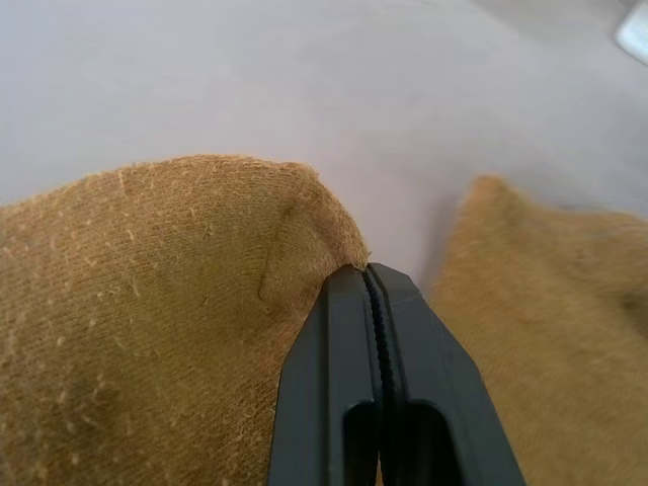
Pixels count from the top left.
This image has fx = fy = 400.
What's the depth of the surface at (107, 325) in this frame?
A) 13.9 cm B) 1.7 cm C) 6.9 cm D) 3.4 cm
C

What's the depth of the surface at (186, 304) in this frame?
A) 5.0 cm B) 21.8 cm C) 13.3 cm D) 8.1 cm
D

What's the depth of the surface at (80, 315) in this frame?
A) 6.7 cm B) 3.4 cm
A

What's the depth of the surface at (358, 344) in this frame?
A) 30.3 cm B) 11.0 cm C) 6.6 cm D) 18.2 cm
C

